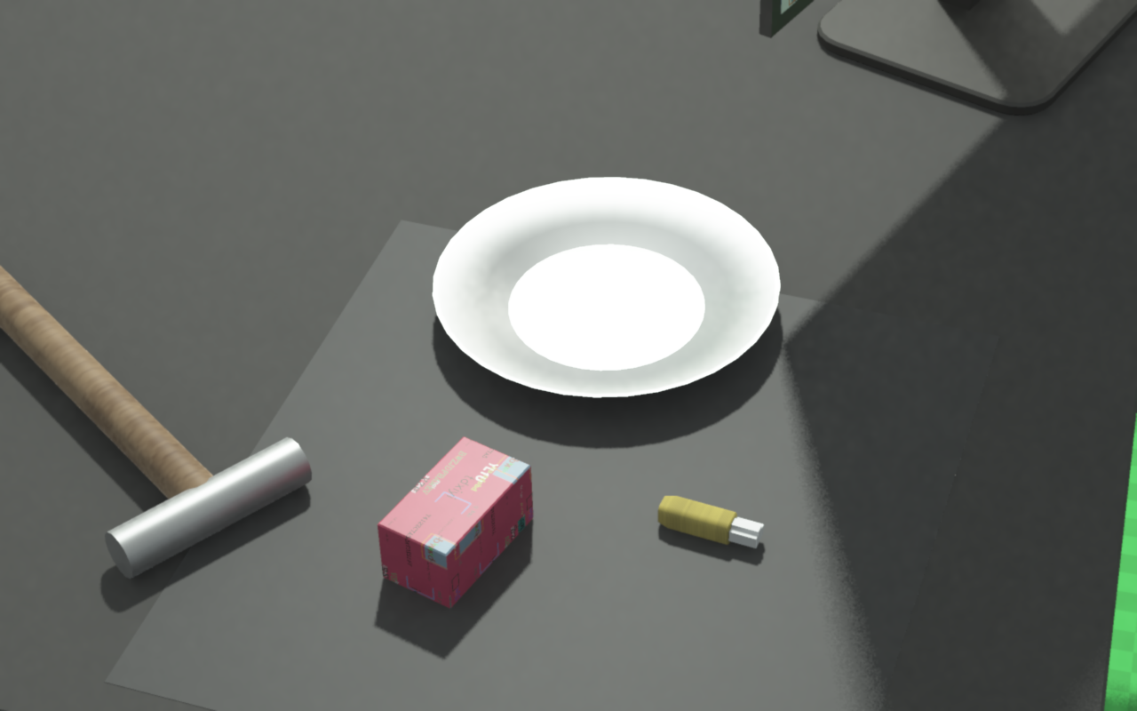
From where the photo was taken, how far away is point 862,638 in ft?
3.85

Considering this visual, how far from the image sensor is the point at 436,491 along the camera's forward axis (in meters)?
1.20

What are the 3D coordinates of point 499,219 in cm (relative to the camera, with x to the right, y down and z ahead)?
(-4.1, -8.1, 140.8)

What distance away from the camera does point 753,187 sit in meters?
1.46

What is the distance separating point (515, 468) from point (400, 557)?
0.248 ft

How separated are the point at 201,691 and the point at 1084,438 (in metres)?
0.49

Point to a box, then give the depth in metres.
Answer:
(456, 522), 1.187 metres

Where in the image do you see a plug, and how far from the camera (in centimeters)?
(708, 522), 121.9 centimeters

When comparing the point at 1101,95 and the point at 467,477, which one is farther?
the point at 1101,95

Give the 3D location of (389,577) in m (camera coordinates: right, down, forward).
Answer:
(-0.091, 0.113, 1.210)

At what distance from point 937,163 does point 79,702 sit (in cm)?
63.3

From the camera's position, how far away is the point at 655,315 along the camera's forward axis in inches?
53.55

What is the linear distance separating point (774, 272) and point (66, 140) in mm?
473

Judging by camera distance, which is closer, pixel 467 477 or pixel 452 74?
pixel 467 477

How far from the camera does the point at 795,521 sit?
1.24 metres

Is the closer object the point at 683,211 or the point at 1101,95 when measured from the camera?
the point at 683,211

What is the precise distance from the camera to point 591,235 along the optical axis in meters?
1.41

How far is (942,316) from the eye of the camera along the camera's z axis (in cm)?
135.9

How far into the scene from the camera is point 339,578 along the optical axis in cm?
121.4
